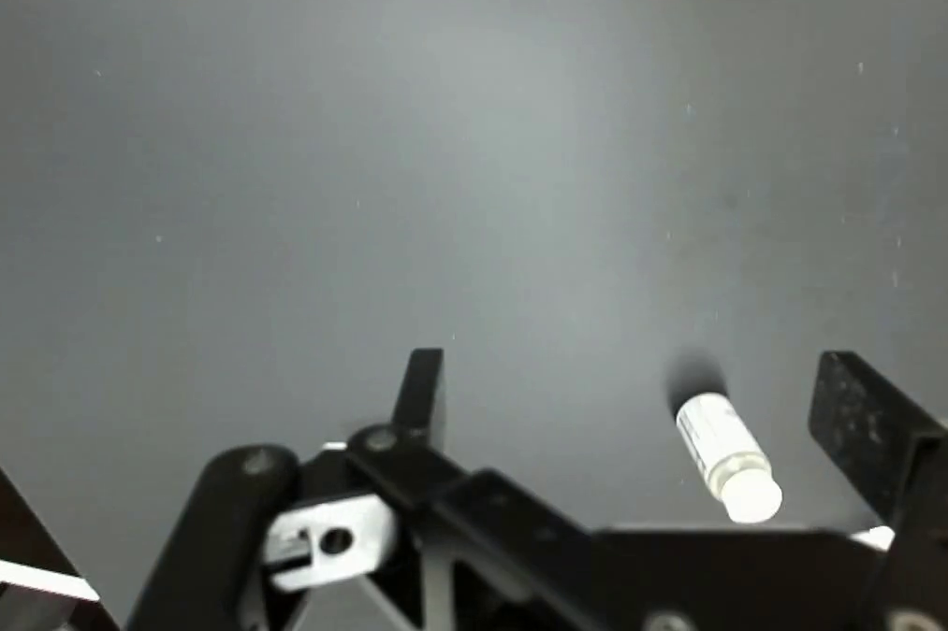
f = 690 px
the bottle len: 11.5 cm
the bottle distance to camera: 53.8 cm
required jaw opening for the bottle: 5.0 cm
